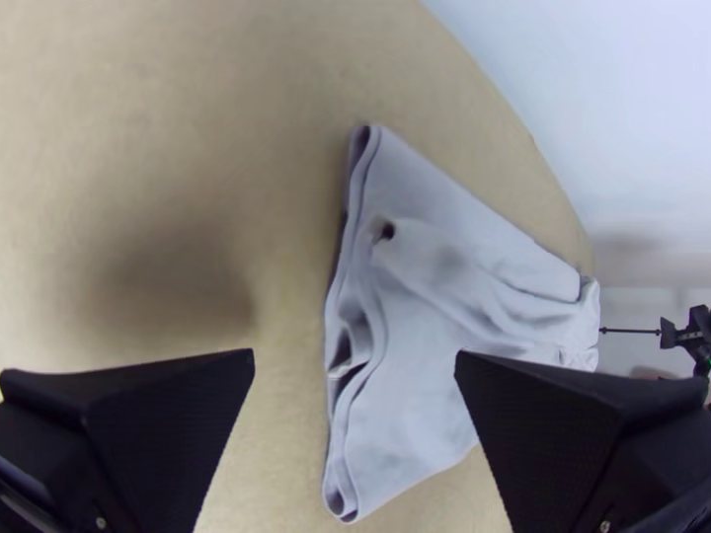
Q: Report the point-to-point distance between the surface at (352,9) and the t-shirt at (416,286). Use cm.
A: Around 17.8 cm
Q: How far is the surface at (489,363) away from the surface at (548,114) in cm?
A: Around 44.6 cm
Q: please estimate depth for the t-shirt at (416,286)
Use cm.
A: Around 19.1 cm
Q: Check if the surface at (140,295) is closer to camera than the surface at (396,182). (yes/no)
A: Yes
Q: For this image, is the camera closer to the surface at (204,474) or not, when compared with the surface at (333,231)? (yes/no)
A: Yes
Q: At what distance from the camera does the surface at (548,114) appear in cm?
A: Around 38.4 cm
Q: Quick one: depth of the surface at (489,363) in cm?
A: Around 8.6 cm
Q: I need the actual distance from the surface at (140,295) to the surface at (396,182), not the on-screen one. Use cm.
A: Around 13.5 cm
